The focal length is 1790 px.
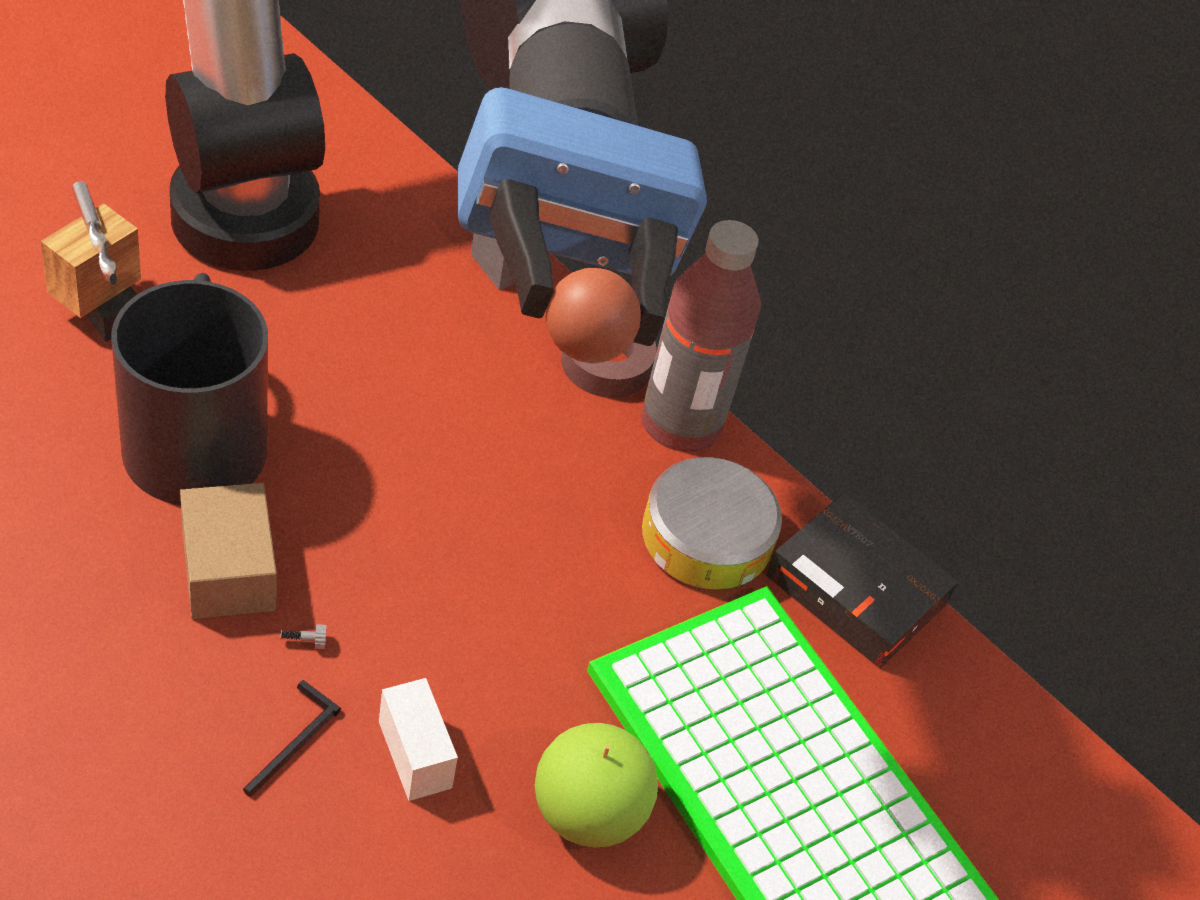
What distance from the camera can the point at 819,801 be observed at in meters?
1.02

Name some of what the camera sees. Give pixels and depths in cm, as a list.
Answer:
- hex key [299, 740]: 100.6 cm
- box [861, 579]: 111.0 cm

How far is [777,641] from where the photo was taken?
108.4 centimetres

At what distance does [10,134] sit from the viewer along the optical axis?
1.29 meters

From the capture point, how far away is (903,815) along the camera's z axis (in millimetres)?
1020

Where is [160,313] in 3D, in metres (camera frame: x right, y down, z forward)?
(-0.267, -0.083, 1.087)

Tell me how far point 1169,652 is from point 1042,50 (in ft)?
4.07

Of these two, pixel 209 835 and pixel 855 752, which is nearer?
pixel 209 835

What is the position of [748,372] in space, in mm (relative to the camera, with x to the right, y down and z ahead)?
(208, -108, 2502)

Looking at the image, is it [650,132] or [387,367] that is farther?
[387,367]

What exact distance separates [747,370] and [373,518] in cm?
143.7

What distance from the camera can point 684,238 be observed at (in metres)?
0.81

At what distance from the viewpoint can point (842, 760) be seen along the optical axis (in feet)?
3.40

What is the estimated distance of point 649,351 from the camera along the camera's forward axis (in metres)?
1.22

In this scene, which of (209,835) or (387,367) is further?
(387,367)

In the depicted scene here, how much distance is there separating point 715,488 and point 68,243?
439mm

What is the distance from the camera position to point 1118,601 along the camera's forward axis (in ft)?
7.67

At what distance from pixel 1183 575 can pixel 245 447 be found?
64.65 inches
